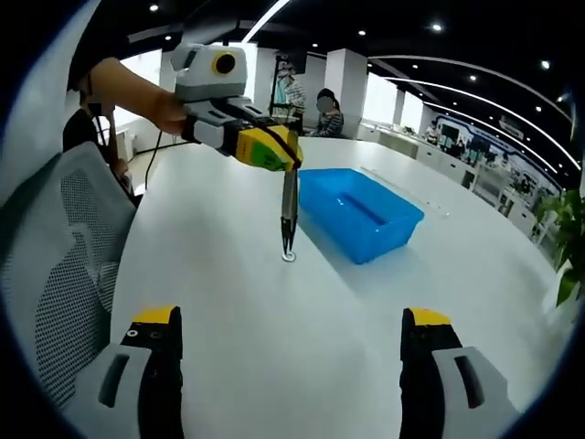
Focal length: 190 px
**Under 0.36 meters from the camera, pixel x=385, y=157?**
no

**Under 0.4 meters from the camera, pixel x=407, y=231?**
yes

**Under 4.7 meters from the camera, pixel x=147, y=157?**
yes

**Under 0.1 meters from the camera, pixel x=350, y=326?**
no

**Under 0.068 meters from the camera, pixel x=239, y=347?**
no

**Under 0.06 meters from the camera, pixel x=396, y=329?**
no

**Pixel x=161, y=222 is how far from the camera? Report lengths in meters. Number only.**
0.236

**Calculate the distance from pixel x=385, y=157 to pixel x=350, y=326. Report lengths in meters. Number only.**
0.790

